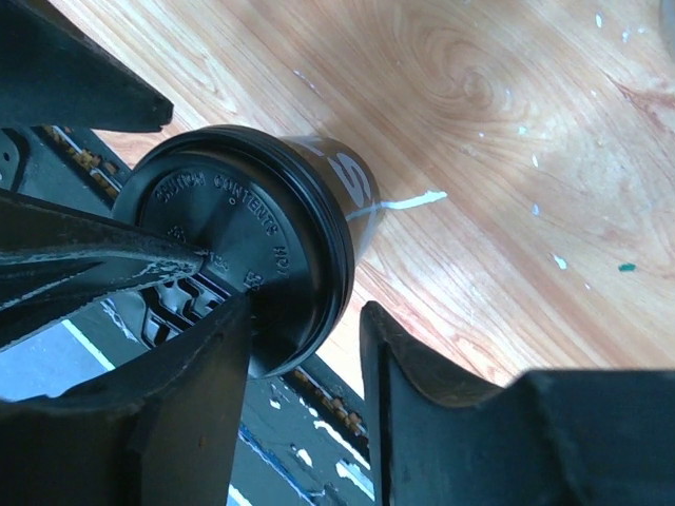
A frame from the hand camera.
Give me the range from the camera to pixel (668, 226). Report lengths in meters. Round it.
0.18 meters from the camera.
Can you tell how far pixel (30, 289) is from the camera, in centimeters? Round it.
I'd say 11 centimeters.
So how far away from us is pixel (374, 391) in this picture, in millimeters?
Roughly 100 millimeters from the viewpoint.
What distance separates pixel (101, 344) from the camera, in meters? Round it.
The camera is 0.35 meters from pixel (101, 344).
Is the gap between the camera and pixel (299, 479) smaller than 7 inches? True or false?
False
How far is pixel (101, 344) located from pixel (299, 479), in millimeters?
Roughly 183 millimeters.
